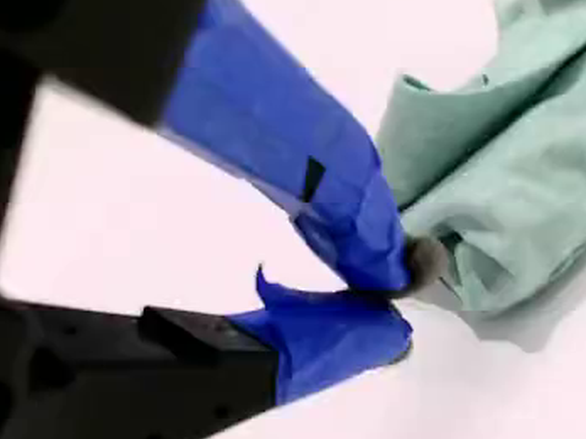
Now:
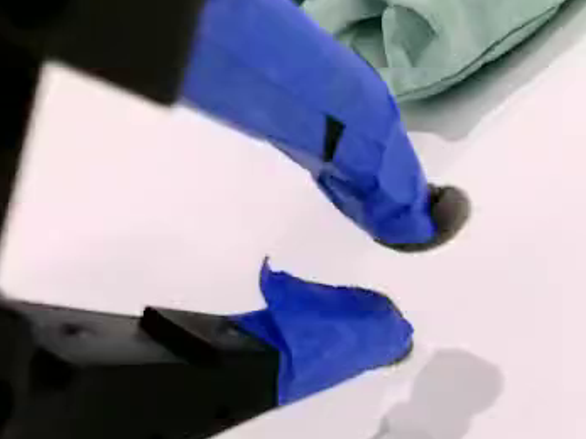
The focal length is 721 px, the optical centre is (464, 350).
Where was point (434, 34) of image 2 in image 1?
[508, 273]
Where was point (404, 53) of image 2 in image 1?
[480, 280]
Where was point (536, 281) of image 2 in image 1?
out of view
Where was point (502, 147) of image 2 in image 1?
[580, 367]
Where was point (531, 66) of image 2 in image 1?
out of view
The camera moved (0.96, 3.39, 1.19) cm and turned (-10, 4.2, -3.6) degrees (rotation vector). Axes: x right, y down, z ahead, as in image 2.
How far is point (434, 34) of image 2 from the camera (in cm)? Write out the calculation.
In image 1: (508, 273)
Lens distortion: too large to triangulate
Depth ≈ 22.9 cm
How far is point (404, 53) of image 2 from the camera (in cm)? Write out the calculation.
In image 1: (480, 280)
Lens distortion: too large to triangulate
Depth ≈ 23.7 cm
